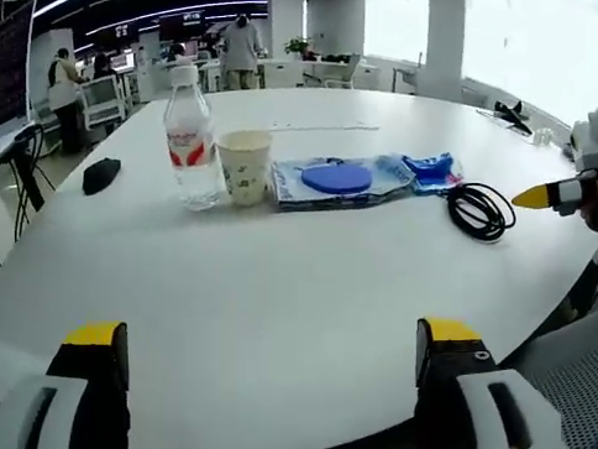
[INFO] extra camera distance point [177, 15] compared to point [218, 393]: 1993 mm
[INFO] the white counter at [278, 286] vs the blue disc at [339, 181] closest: The white counter
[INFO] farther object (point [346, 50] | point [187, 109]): Point [346, 50]
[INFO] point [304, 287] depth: 231 mm
